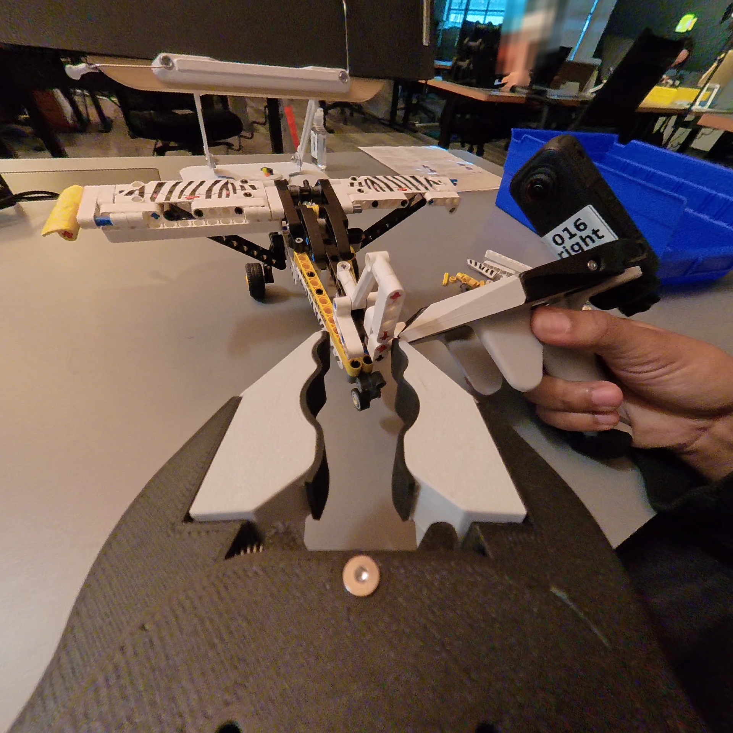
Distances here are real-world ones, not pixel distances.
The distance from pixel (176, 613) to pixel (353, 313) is 13 cm.
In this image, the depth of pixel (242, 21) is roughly 32 cm.
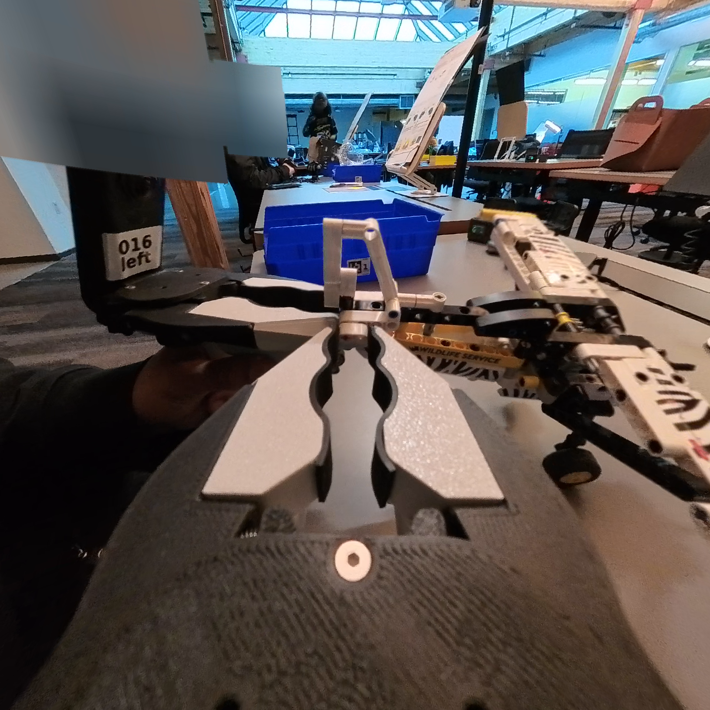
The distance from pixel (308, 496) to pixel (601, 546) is 20 cm.
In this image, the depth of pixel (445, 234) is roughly 78 cm.
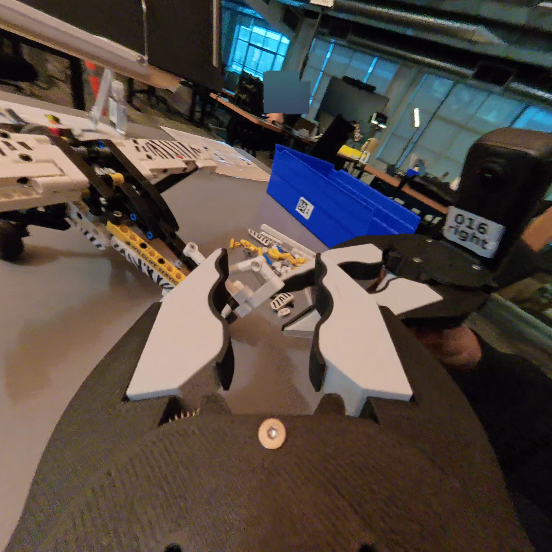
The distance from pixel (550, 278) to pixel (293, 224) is 516 cm.
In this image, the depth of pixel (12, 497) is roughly 10 cm.
